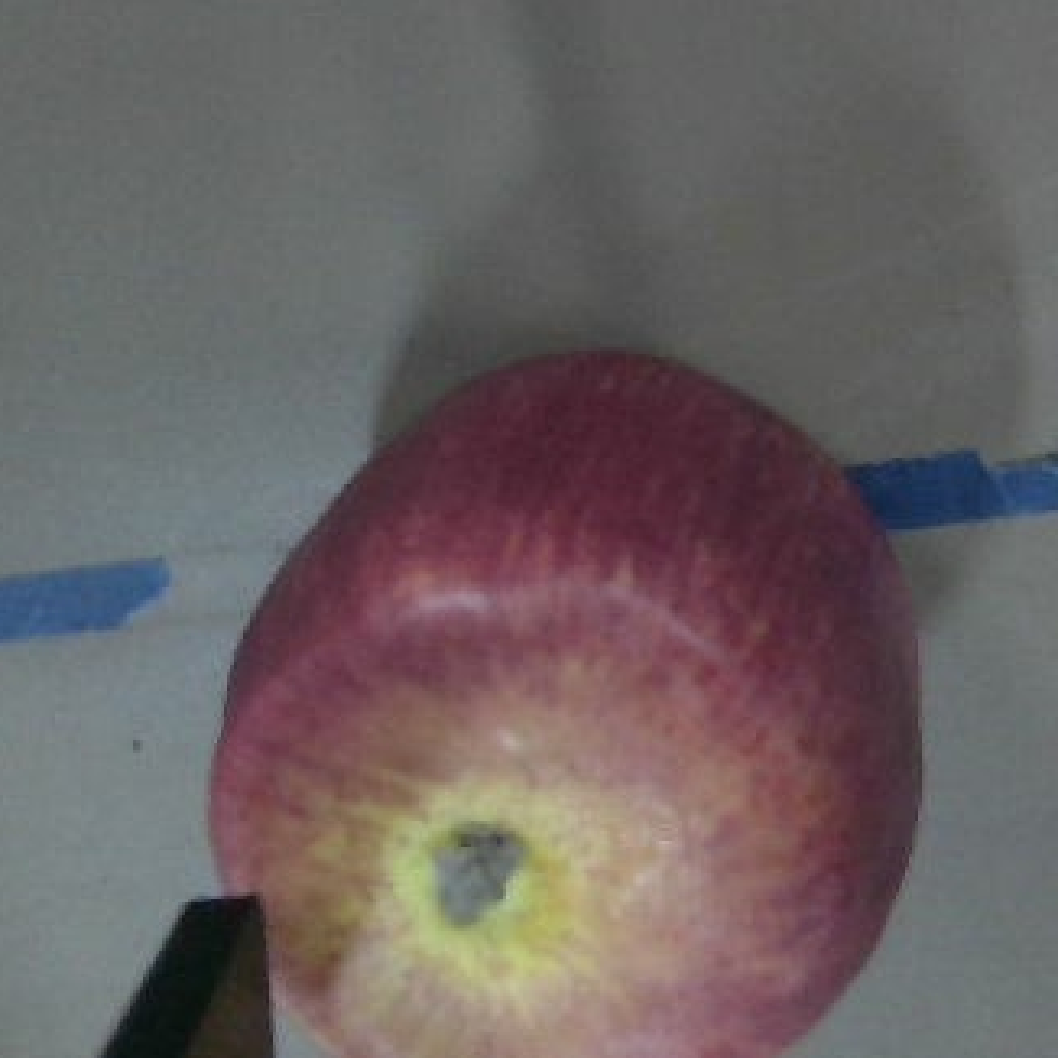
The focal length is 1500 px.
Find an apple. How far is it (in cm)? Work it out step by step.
Position in the image: (572, 741)
Edges: (309, 538), (856, 976)
Size in the image = √((856 − 309)² + (976 − 538)²) = 701 px
Physical size ≈ 6.8 cm
Distance = focal length × physical size / size in the image = 1500 × 6.8 / 701 = 14.6 cm
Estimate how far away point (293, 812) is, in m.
0.14
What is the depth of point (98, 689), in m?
0.21
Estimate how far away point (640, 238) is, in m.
0.18
